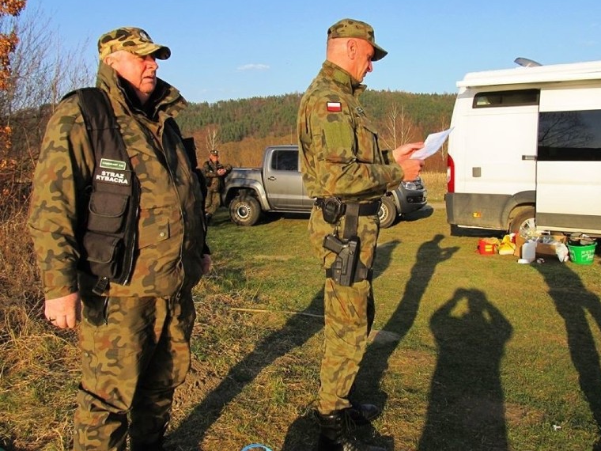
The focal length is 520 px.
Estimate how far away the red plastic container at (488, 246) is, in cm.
787.5
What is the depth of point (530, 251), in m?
7.184
